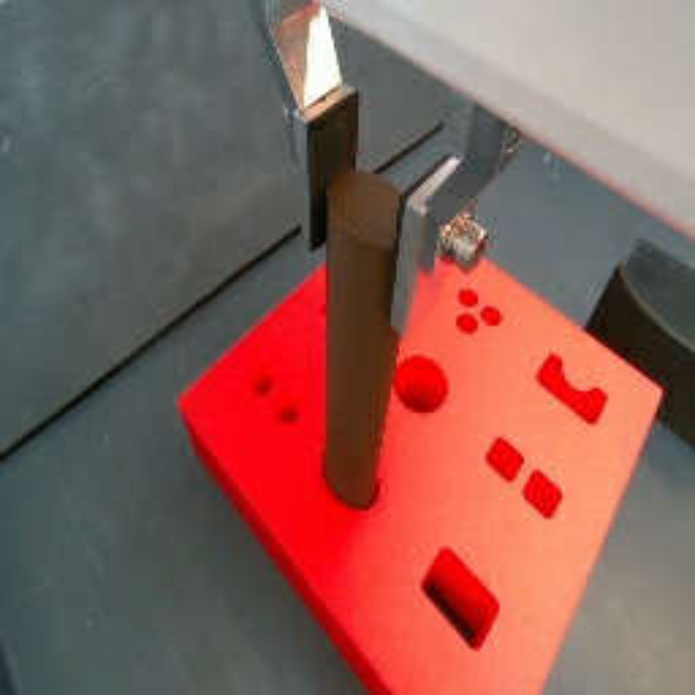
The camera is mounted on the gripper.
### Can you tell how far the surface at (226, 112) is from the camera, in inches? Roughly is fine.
The surface at (226, 112) sits about 15 in away.

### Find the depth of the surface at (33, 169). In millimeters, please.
It's about 304 mm away.

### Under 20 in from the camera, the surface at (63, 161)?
yes

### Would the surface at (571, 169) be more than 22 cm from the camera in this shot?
yes

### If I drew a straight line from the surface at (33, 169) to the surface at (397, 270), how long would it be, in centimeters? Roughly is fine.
approx 31 cm

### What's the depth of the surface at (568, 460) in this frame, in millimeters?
I'd estimate 254 mm.

